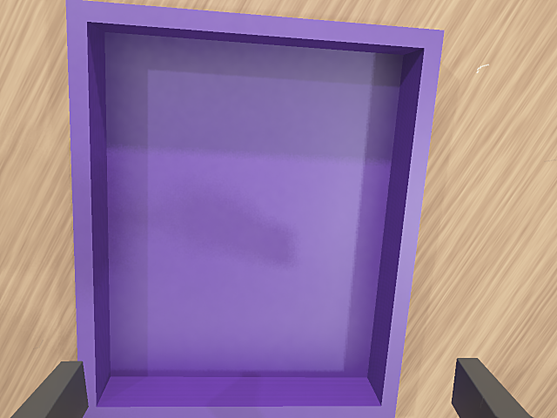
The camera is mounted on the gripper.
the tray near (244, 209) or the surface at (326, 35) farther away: The tray near (244, 209).
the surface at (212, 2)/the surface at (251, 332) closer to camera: The surface at (212, 2).
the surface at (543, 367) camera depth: 20 cm.
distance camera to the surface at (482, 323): 19 cm.
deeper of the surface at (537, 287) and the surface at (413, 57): The surface at (537, 287).
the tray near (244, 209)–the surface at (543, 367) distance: 15 cm.
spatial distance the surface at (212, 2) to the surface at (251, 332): 12 cm.
